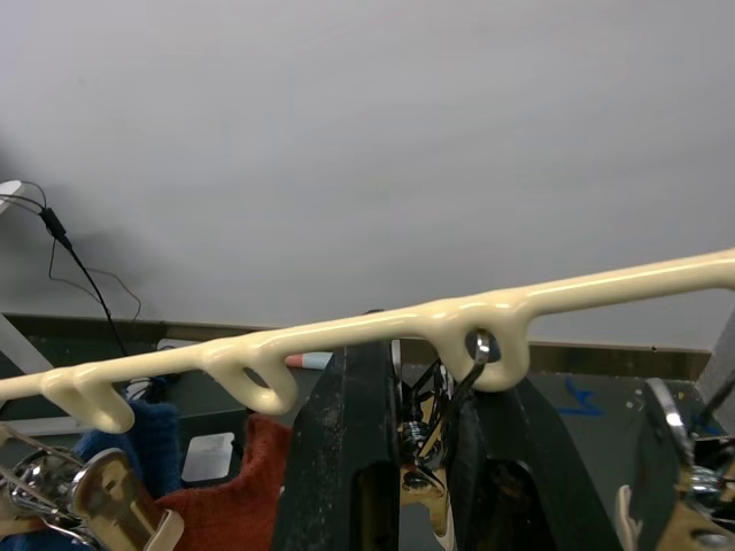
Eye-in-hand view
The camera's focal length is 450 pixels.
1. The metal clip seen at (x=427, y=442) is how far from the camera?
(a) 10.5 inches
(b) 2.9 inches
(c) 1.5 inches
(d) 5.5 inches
b
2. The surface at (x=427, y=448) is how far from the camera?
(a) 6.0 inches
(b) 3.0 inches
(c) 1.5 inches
b
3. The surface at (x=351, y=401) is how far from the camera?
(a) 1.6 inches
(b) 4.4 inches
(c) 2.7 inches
c
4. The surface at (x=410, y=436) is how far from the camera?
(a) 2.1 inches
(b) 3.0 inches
b
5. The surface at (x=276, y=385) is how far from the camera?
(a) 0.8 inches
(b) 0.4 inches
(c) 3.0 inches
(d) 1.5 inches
c
